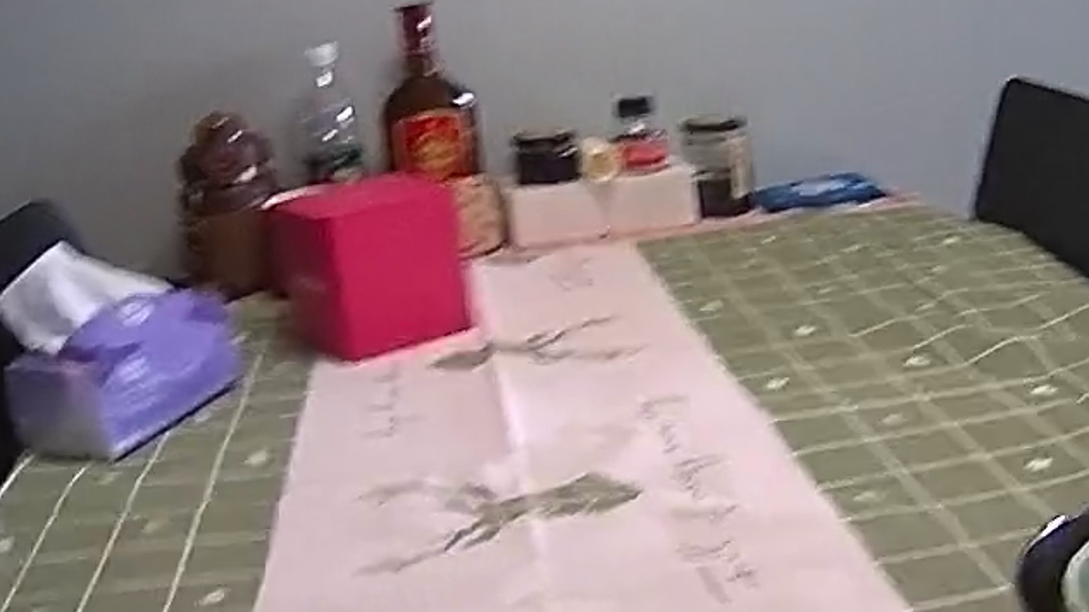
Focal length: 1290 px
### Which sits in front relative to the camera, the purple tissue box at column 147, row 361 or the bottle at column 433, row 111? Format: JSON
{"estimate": "purple tissue box"}

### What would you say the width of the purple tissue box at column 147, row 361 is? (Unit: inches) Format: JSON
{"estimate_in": 3.7}

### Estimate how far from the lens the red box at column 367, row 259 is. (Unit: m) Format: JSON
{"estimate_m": 0.975}

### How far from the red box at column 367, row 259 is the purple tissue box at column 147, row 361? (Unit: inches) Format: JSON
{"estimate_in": 7.7}

